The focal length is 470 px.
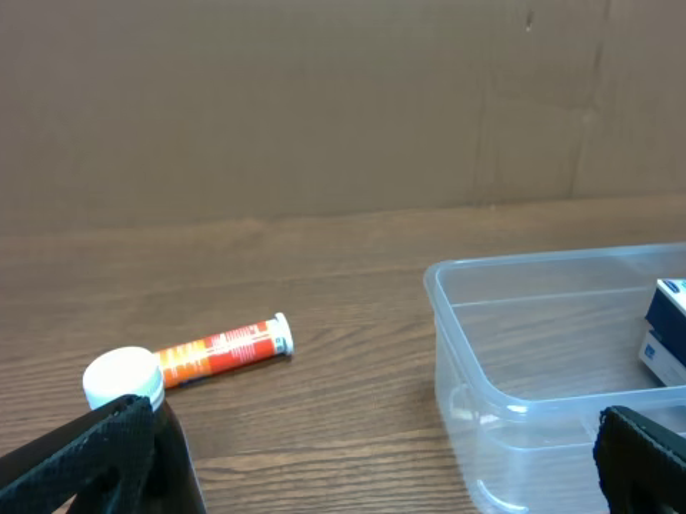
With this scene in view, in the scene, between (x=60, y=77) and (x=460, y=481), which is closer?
(x=460, y=481)

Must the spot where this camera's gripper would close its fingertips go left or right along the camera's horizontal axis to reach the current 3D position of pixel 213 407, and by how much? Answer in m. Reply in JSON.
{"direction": "left", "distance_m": 0.096}

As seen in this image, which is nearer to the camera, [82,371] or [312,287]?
[82,371]

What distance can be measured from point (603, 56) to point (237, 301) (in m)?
0.526

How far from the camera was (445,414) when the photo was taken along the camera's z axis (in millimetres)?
304

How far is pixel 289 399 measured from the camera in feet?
1.098

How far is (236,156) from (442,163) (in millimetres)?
261

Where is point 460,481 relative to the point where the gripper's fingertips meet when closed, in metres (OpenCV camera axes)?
(0.064, 0.099, 0.173)

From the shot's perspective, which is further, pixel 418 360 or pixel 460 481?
pixel 418 360

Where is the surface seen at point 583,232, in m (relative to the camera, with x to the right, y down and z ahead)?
(0.296, -0.031, 0.550)

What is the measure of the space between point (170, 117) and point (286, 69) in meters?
0.146

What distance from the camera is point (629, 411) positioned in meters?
0.084

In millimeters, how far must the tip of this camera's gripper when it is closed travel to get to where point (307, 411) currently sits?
241

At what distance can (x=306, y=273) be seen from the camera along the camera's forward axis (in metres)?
0.491

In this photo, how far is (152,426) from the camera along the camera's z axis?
0.099 meters

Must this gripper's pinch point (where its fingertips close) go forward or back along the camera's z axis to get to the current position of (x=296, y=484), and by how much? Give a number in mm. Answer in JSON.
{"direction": "forward", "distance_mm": 179}

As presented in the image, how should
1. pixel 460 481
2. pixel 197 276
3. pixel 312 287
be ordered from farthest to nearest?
pixel 197 276
pixel 312 287
pixel 460 481

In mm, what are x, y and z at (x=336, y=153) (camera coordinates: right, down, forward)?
(-7, -130, 586)

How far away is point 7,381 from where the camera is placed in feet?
1.203

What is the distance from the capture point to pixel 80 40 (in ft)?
1.662

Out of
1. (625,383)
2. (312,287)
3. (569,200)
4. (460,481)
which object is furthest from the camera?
(569,200)

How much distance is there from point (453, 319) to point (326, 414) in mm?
123

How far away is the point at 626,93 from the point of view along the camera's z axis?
57.8 cm

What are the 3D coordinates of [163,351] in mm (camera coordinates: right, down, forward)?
(-131, 70, 348)

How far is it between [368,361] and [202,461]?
0.451ft

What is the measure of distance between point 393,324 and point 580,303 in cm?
15.3

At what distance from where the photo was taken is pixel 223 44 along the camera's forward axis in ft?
1.701
